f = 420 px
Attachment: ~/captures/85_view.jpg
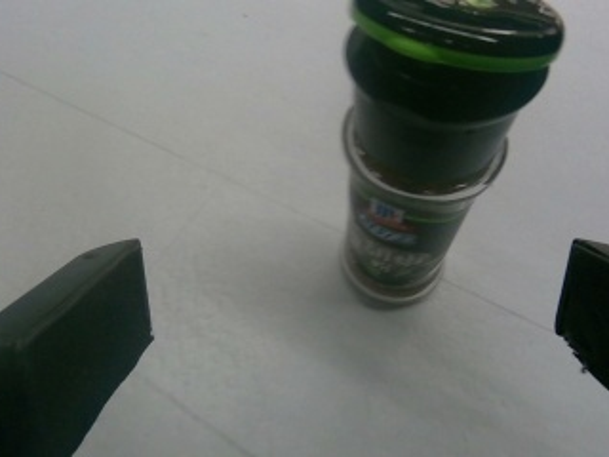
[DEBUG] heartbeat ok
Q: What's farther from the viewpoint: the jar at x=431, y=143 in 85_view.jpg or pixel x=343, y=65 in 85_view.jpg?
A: Pixel x=343, y=65 in 85_view.jpg.
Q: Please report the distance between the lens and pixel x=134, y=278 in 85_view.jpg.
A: 8 cm.
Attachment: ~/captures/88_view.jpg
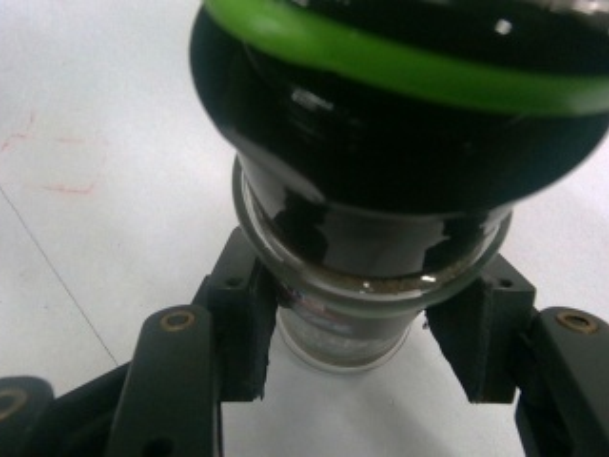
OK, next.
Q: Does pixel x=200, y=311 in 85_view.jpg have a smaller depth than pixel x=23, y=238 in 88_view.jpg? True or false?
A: False.
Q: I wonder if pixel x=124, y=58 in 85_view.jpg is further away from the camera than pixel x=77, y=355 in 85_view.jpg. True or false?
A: True.
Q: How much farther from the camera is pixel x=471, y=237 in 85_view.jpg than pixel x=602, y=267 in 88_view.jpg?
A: 4 cm.
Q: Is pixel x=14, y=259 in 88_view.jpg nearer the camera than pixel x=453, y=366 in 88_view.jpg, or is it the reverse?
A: Pixel x=453, y=366 in 88_view.jpg.
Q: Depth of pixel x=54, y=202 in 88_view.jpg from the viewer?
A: 15 cm.
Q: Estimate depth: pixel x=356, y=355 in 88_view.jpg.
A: 10 cm.
